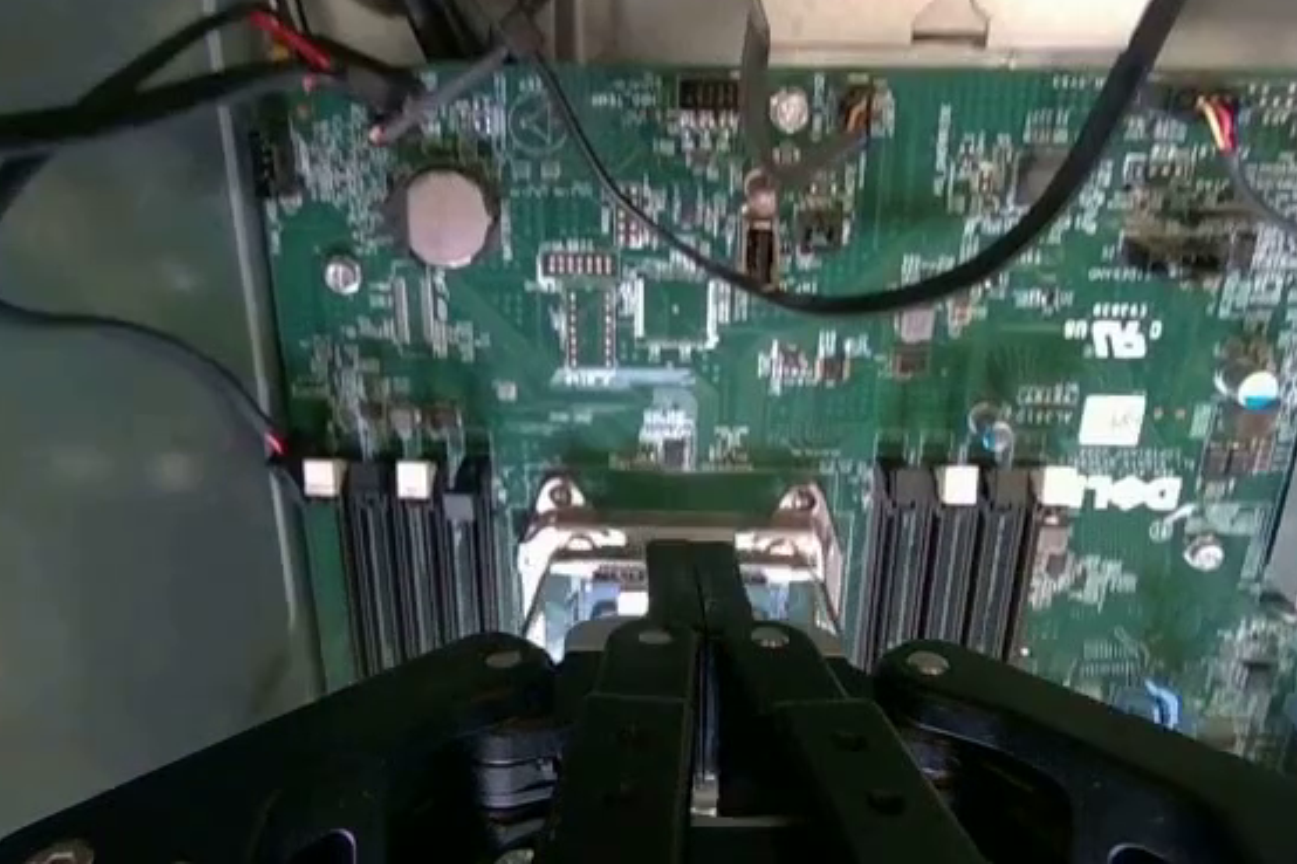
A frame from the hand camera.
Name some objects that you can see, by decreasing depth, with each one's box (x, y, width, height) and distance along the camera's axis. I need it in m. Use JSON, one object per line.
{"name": "black memory slot", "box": [393, 501, 47, 157], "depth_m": 0.219}
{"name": "blue connector", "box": [1112, 679, 84, 56], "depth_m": 0.213}
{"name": "black memory slot", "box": [918, 503, 61, 139], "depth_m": 0.209}
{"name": "black memory slot", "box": [852, 466, 38, 201], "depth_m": 0.209}
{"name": "black memory slot", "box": [344, 461, 59, 216], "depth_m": 0.202}
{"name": "black memory slot", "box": [442, 457, 59, 180], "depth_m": 0.197}
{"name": "black memory slot", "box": [962, 471, 75, 189], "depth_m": 0.194}
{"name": "black memory slot", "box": [873, 468, 63, 190], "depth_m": 0.189}

